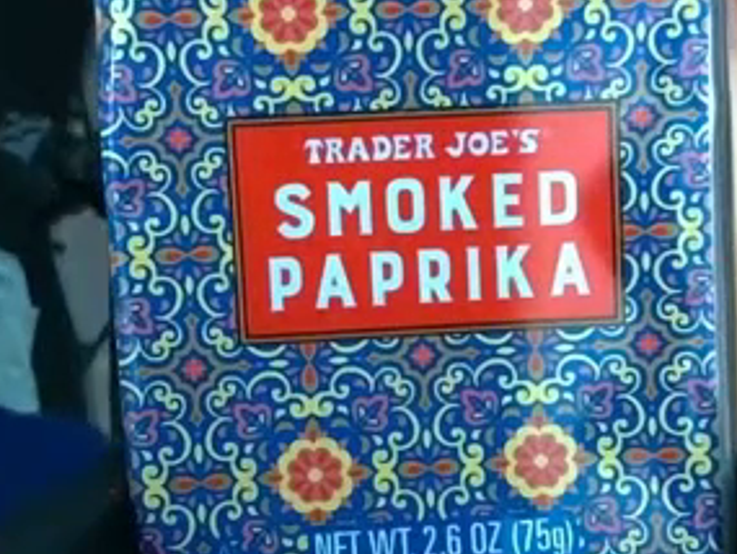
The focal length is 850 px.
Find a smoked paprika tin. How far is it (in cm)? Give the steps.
Position in the image: (415, 78)
Edge pixels: (113, 304), (731, 279)
Size in the image = sqrt((731 - 113)**2 + (304 - 279)**2) = 619 px
Actual size ~ 5.9 cm
Depth = focal length * actual size / size in the image = 850 * 5.9 / 619 = 8.1 cm
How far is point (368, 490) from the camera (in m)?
0.080
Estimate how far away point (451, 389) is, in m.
0.079
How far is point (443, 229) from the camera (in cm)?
7.8
